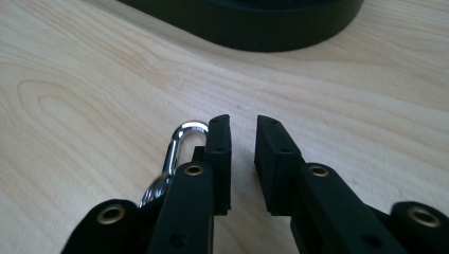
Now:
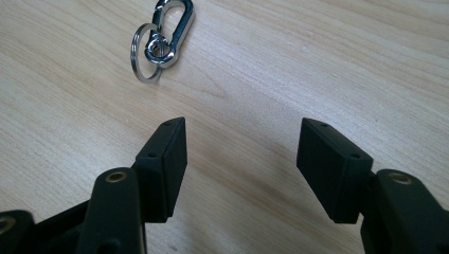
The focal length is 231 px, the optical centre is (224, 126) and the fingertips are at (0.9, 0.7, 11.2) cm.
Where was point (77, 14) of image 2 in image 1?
[83, 133]
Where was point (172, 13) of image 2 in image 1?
[190, 141]
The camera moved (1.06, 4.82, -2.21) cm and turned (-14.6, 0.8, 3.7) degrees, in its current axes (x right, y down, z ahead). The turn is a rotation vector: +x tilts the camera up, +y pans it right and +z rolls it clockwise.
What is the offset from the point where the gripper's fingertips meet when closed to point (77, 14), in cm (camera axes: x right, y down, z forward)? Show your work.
Match in image 1: (83, 133)
Lens distortion: small
Without the rotation = (83, 133) rotated by (14.6, -0.8, -3.7) degrees = (74, 83)
Disparity in y = 83 − 14 = 69 px
Pixels from centre = 83 − 126 = -43 px
Depth = (focal length × move down − pixels from centre × move ahead) ÷ disparity = (231 × 4.82 − (-43) × (-2.21)) ÷ 69 = (1113.42 − 95.03) ÷ 69 = 1018.39 ÷ 69 = 14.8 cm
Right of the camera = (x − centre x) × depth ÷ focal length = (77 − 224) × 14.8 ÷ 231 = -9.4 cm
Down from the camera = (y − centre y) × depth ÷ focal length = (14 − 126) × 14.8 ÷ 231 = -7.2 cm
Offset = (right, down, depth) − fingertips = (-9.4, -7.2, 14.8) − (0.9, 0.7, 11.2) = (-10.3, -7.9, 3.6) cm
Between the fingers? no
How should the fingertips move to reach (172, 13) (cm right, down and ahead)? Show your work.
Match in image 1: (190, 141)
Lens distortion: small
Without the rotation = (190, 141) rotated by (14.6, -0.8, -3.7) degrees = (185, 84)
Disparity in y = 84 − 13 = 71 px
Pixels from centre = 84 − 126 = -42 px
Depth = (focal length × move down − pixels from centre × move ahead) ÷ disparity = (231 × 4.82 − (-42) × (-2.21)) ÷ 71 = (1113.42 − 92.82) ÷ 71 = 1020.6 ÷ 71 = 14.4 cm
Right of the camera = (x − centre x) × depth ÷ focal length = (172 − 224) × 14.4 ÷ 231 = -3.2 cm
Down from the camera = (y − centre y) × depth ÷ focal length = (13 − 126) × 14.4 ÷ 231 = -7.0 cm
Offset = (right, down, depth) − fingertips = (-3.2, -7.0, 14.4) − (0.9, 0.7, 11.2) = (-4.1, -7.7, 3.2) cm
Between the fingers? no
